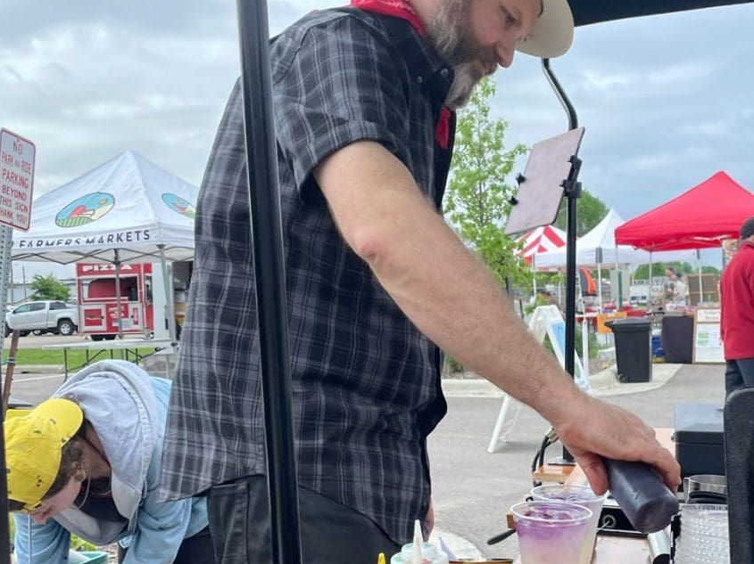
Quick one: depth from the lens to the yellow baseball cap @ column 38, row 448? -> roughly 2.25 metres
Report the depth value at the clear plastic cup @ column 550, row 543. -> roughly 1.67 metres
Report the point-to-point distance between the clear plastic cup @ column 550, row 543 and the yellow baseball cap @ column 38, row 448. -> roughly 1.06 metres
